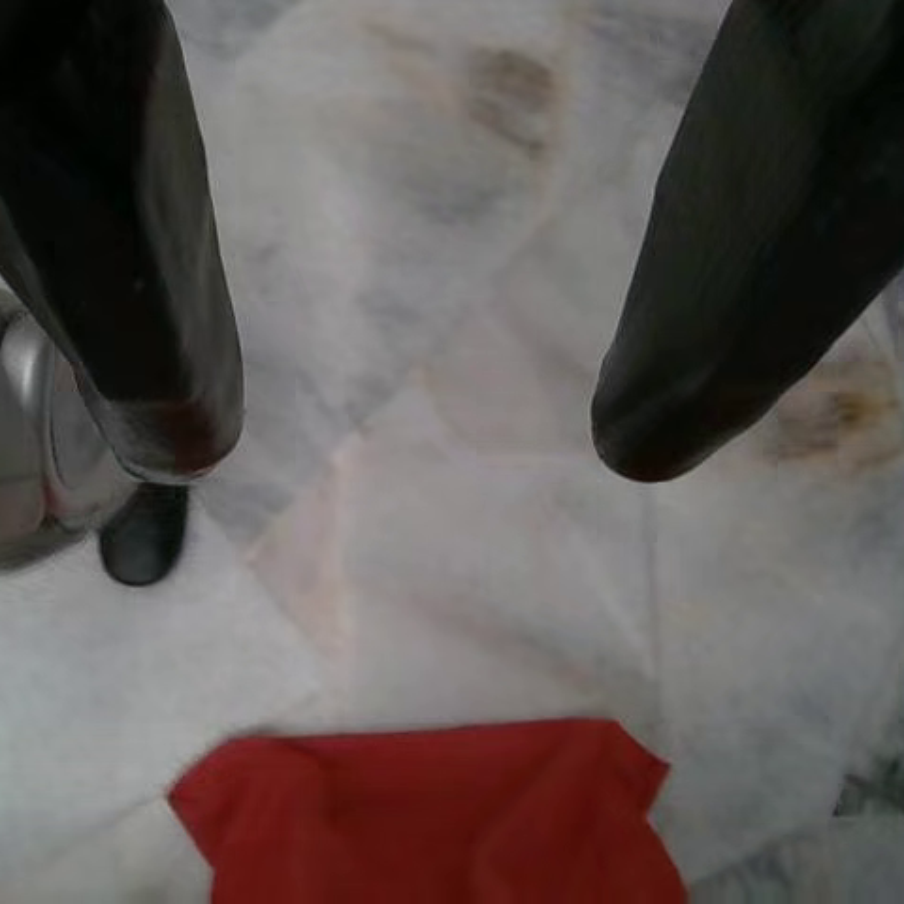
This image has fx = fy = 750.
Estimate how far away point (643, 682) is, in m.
0.619
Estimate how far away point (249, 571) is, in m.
0.605
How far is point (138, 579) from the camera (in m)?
0.580
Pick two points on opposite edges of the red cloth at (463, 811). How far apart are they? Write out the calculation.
Real size ≈ 35.9 cm
Edge pixels: (176, 811), (646, 811)
Apparent size = 646 − 176 = 470 px
